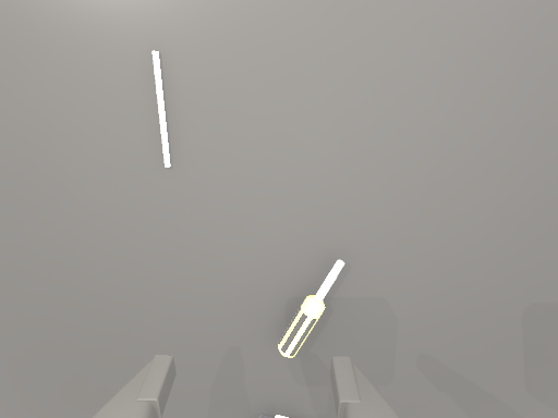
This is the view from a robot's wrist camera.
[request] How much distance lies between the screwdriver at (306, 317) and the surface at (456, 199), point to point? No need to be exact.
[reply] approx. 11 cm
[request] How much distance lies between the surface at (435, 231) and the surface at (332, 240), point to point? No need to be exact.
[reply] approx. 6 cm
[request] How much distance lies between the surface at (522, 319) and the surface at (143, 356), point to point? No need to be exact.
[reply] approx. 26 cm
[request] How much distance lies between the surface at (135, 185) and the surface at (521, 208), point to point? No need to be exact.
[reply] approx. 22 cm
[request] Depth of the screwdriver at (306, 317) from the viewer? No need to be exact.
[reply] approx. 22 cm
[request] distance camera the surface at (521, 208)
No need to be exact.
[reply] approx. 20 cm
